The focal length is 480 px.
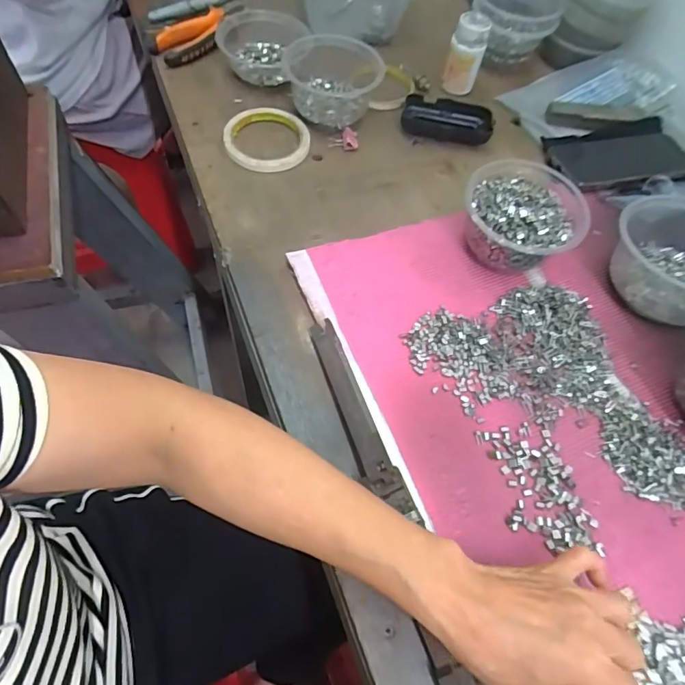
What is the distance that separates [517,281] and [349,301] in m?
0.17

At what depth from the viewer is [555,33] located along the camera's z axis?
0.63 metres

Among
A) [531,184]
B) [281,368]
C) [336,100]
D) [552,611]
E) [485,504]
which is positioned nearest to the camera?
[552,611]

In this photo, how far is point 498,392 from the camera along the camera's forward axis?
416mm

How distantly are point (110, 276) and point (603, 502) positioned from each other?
1091mm

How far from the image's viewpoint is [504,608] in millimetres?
277

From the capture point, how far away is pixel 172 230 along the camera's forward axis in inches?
48.35

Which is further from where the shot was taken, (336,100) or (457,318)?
(336,100)

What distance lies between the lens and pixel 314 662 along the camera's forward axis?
2.461 feet

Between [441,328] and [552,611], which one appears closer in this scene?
[552,611]

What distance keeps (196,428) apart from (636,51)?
0.72 meters

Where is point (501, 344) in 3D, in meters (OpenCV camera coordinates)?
(0.146, 0.002, 0.439)

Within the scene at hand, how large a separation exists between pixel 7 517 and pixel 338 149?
480 mm

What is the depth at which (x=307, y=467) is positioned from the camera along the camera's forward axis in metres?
0.31

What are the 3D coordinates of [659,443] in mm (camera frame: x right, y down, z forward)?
(262, 83, 396)

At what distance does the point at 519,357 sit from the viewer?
435 mm

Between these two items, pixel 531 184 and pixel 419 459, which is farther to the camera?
pixel 531 184

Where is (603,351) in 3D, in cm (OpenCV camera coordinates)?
(24.0, 0.8, 44.0)

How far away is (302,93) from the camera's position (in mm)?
562

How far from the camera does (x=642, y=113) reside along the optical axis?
2.007 ft

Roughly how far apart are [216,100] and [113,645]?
585mm

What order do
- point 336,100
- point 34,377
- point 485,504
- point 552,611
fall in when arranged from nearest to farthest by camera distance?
point 34,377 < point 552,611 < point 485,504 < point 336,100

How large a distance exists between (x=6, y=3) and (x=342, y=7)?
0.51 m
